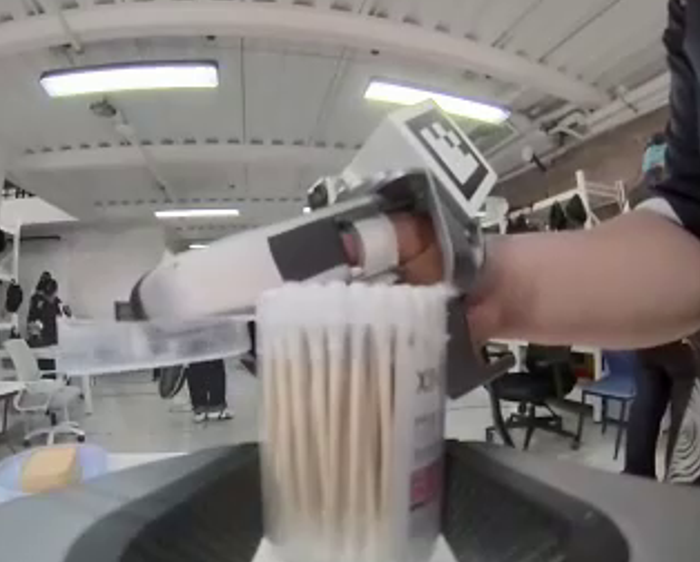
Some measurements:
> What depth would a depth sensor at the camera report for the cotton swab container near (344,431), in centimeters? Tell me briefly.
About 7.4 centimeters.
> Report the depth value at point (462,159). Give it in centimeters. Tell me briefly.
About 17.1 centimeters.
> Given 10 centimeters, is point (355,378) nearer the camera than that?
yes
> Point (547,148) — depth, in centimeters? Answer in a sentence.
Its depth is about 311.7 centimeters.
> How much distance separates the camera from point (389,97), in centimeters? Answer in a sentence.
The camera is 217.5 centimeters from point (389,97).
